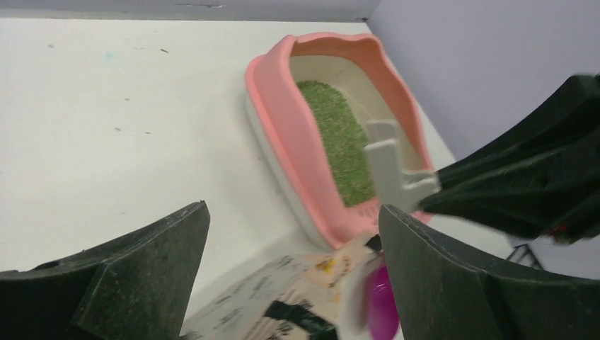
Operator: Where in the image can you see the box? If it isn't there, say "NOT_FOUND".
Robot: (x=283, y=120)
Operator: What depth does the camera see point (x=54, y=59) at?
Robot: 431 mm
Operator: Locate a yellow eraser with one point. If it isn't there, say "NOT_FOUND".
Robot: NOT_FOUND
